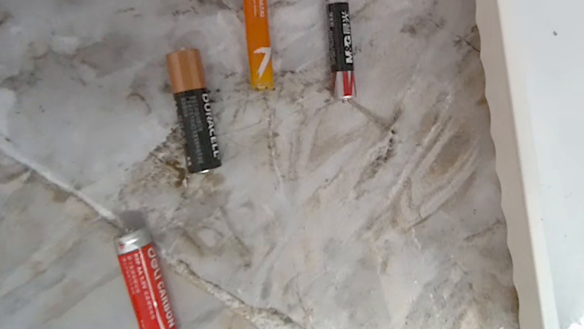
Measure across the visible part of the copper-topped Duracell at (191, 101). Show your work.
True size ≈ 4.8 cm
Endpoints: (182, 50), (205, 170)
Size in pixels = √((205 - 182)² + (170 - 50)²) = 122 px
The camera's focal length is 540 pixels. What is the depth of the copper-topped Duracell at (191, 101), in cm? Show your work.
Depth = focal length · true size / size in pixels = 540 · 4.8 / 122 = 21.2 cm
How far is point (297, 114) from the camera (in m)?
0.239
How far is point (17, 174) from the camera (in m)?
0.227
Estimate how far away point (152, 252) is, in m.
0.225
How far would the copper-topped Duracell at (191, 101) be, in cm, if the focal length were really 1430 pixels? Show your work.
Depth = focal length · true size / size in pixels = 1430 · 4.8 / 122 = 56.3 cm
